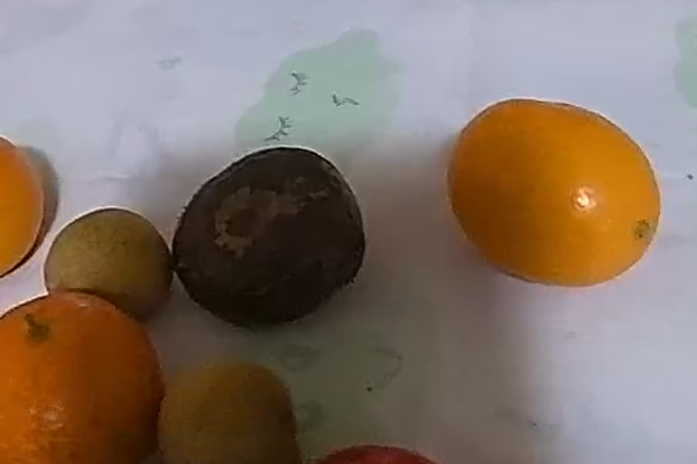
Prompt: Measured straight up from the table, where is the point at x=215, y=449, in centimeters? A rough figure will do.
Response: Its height is 2 cm.

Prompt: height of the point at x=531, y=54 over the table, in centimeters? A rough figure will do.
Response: Its height is 0 cm.

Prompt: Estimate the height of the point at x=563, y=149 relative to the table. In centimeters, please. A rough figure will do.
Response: Its height is 3 cm.

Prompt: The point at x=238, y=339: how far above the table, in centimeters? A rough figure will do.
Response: It's 0 cm up.

